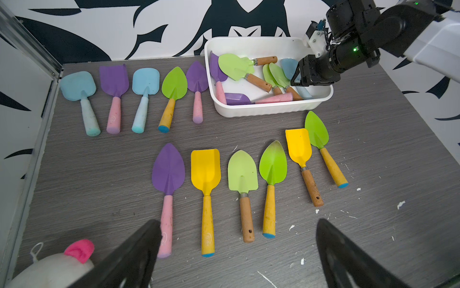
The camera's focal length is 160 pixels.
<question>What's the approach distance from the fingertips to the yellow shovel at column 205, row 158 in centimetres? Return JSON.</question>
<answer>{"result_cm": 25.7}</answer>
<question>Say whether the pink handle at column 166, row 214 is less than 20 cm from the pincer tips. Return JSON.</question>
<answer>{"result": false}</answer>
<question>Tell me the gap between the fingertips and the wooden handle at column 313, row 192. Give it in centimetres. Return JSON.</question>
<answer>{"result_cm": 33.8}</answer>
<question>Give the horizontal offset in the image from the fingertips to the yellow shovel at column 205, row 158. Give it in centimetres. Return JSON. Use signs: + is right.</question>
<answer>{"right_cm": -6.9}</answer>
